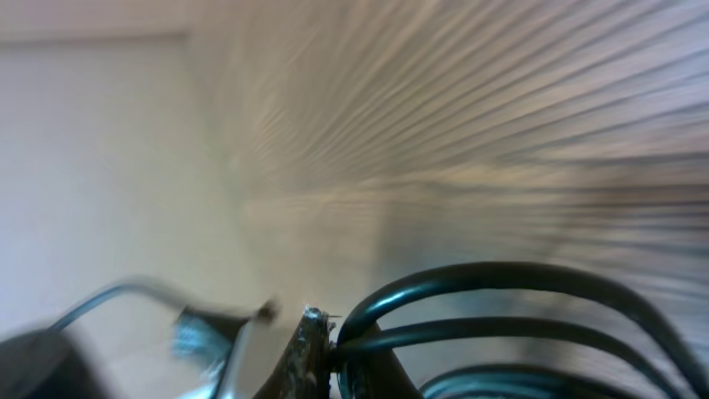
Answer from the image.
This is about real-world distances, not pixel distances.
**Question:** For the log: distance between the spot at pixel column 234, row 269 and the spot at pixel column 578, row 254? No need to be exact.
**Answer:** approximately 0.78 meters

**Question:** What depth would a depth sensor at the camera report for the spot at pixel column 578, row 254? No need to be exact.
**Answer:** approximately 0.15 meters

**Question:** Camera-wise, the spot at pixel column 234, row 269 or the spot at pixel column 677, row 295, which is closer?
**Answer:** the spot at pixel column 677, row 295

